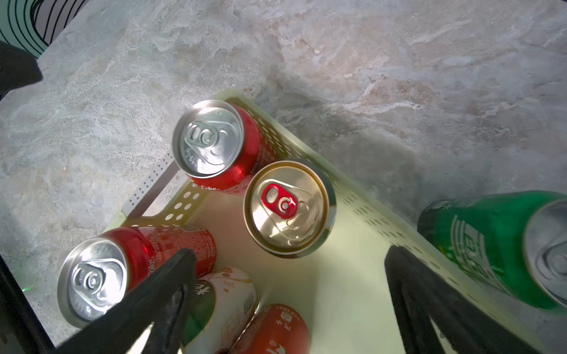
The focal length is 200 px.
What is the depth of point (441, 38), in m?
0.254
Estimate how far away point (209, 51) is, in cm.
30.6
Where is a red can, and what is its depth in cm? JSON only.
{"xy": [223, 150], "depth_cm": 13.9}
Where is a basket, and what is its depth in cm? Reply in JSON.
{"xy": [331, 284], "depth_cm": 20.8}
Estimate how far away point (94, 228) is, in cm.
26.9
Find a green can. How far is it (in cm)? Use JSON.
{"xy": [500, 235], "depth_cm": 11.9}
